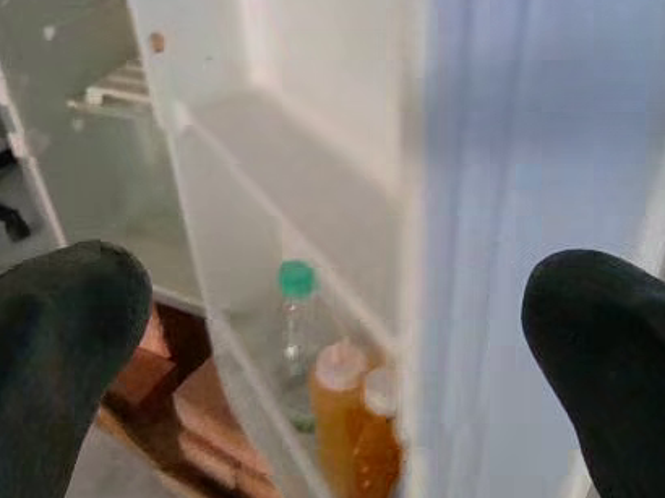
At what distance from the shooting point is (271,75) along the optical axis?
1.502ft

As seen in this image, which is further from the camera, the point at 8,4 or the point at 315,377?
the point at 8,4

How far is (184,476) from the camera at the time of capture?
84.7 centimetres

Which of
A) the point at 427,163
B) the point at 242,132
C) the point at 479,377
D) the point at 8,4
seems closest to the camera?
the point at 427,163

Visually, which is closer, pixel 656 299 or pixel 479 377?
pixel 656 299

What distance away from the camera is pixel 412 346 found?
0.23 m

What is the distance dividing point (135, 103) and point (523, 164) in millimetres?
687

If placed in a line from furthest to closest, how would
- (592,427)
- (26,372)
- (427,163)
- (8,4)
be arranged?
(8,4)
(427,163)
(592,427)
(26,372)

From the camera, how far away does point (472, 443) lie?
0.840 feet

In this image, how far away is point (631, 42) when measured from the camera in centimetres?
17.0

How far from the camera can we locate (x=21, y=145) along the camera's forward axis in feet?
2.63

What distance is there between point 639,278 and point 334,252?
257mm

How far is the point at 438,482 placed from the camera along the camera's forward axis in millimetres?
272

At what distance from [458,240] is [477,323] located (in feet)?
0.12

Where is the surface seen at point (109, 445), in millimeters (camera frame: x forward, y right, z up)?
(949, -328, -289)

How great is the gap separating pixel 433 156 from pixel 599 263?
0.09 metres

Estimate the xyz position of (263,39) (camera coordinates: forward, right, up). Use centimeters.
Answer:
(44.9, -4.8, 14.4)

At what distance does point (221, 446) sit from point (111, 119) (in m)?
0.46

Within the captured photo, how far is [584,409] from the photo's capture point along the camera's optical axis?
0.296 feet

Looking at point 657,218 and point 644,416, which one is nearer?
point 644,416

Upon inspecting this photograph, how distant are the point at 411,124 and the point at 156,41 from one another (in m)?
0.32

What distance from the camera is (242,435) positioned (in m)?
0.75

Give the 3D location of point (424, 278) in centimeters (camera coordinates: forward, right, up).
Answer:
(20.5, 2.8, -0.9)
